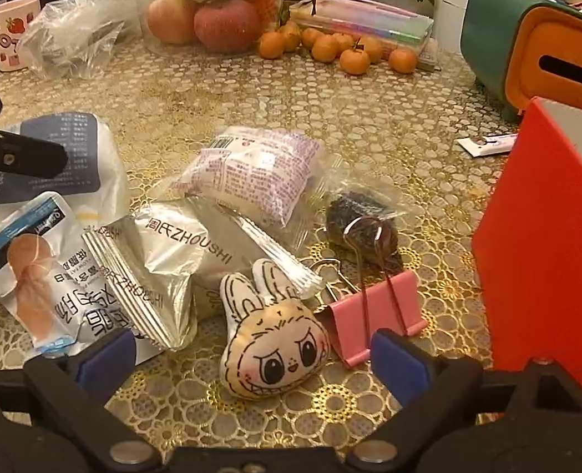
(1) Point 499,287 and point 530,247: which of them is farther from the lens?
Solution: point 499,287
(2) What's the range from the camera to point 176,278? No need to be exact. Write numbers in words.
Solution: seventeen centimetres
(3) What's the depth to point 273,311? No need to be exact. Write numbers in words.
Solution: seventeen centimetres
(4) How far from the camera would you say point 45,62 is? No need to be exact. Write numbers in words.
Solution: forty-two centimetres
